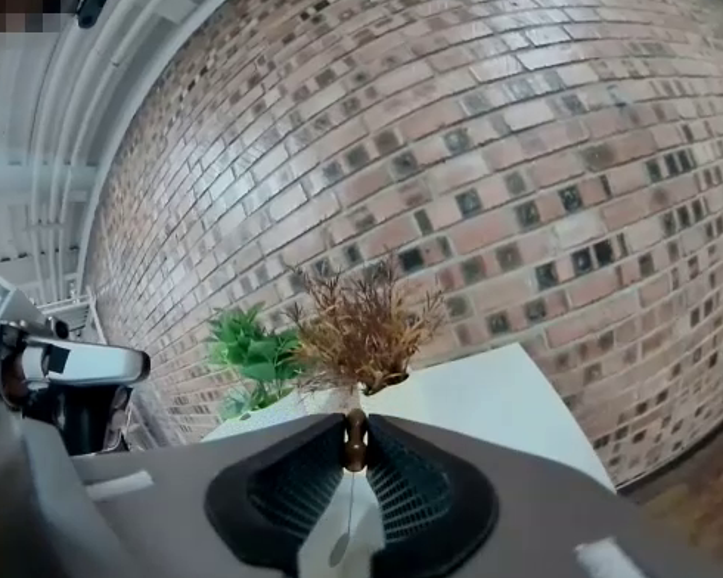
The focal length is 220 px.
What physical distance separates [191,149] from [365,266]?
0.741 m

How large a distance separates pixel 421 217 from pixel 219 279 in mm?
598

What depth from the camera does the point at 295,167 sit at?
0.483 meters

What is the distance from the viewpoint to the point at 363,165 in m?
0.435

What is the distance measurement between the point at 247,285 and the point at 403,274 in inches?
16.86

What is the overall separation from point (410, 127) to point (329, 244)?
0.965 ft

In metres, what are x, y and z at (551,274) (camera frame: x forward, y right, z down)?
(0.352, 0.359, -0.033)

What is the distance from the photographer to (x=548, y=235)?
34.4 cm

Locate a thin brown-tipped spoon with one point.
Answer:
[354, 443]

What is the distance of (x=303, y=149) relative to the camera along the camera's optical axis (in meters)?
0.472

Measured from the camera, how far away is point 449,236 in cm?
40.7

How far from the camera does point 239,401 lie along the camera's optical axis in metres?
0.343

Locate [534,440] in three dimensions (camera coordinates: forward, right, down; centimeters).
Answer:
(17.8, 19.5, 16.4)

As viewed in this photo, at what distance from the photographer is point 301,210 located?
0.496 meters

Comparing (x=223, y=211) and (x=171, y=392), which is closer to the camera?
(x=223, y=211)

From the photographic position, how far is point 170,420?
3.375 ft

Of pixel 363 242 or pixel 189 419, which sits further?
pixel 189 419

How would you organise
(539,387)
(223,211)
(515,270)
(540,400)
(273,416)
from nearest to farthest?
(540,400), (539,387), (273,416), (515,270), (223,211)
